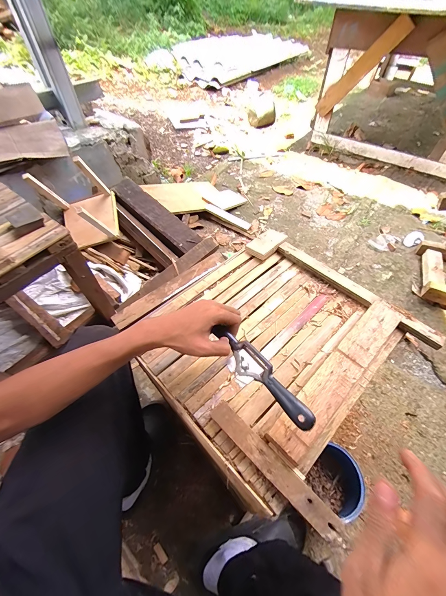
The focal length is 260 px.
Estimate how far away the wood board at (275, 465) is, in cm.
35.5
